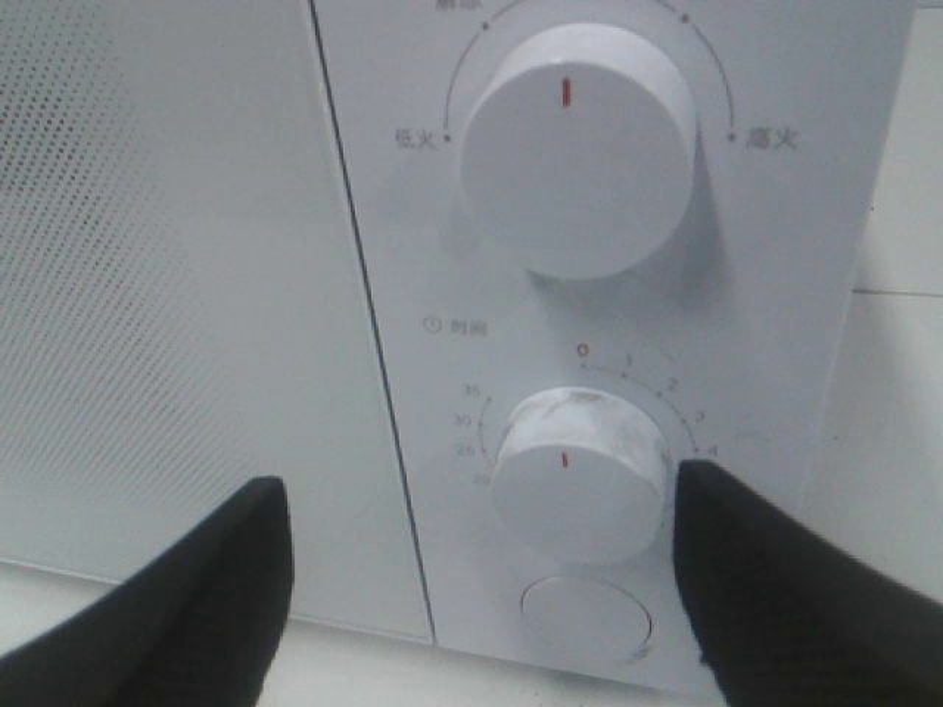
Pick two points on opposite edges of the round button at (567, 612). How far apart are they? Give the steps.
Physical size ≈ 3.5 cm
Edge pixels: (522, 597), (649, 640)
Size in the image = √((649 - 522)² + (640 - 597)²) = 134 px
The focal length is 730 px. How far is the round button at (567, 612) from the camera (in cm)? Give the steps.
Distance from the camera = focal length · physical size / size in the image = 730 · 3.5 / 134 = 19.1 cm
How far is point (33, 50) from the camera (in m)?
0.139
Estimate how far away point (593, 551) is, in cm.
15.6
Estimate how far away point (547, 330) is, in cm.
14.7
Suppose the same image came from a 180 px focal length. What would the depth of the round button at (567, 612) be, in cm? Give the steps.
Distance from the camera = focal length · physical size / size in the image = 180 · 3.5 / 134 = 4.7 cm
